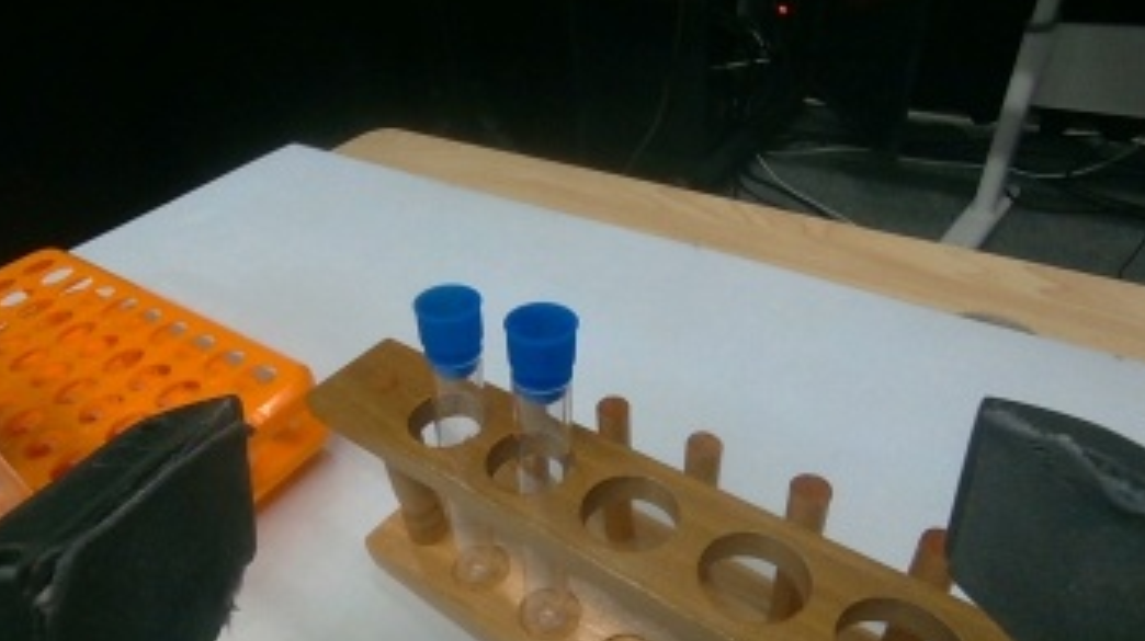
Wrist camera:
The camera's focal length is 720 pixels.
Input: Looking at this picture, how long is the blue cap at (445,304)?
Output: 2.2 cm
Input: What width must the gripper clear to close on the blue cap at (445,304)?
Output: 1.5 cm
Input: From where this photo was taken, how far away is the blue cap at (445,304)?
Output: 17.0 cm
